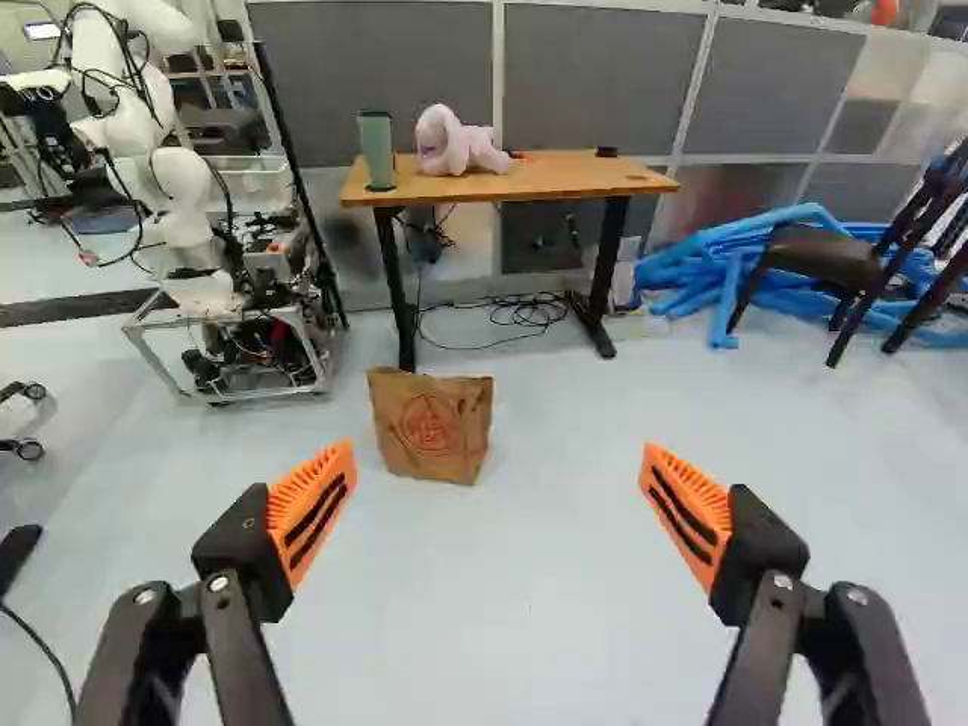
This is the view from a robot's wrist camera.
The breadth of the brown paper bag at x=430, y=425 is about 346mm.
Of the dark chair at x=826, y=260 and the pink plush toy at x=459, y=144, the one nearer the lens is the pink plush toy.
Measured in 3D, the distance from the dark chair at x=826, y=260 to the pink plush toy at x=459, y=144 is 1467mm.
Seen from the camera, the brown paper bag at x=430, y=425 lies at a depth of 1077mm.
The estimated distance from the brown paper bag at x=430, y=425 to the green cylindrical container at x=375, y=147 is 820mm.
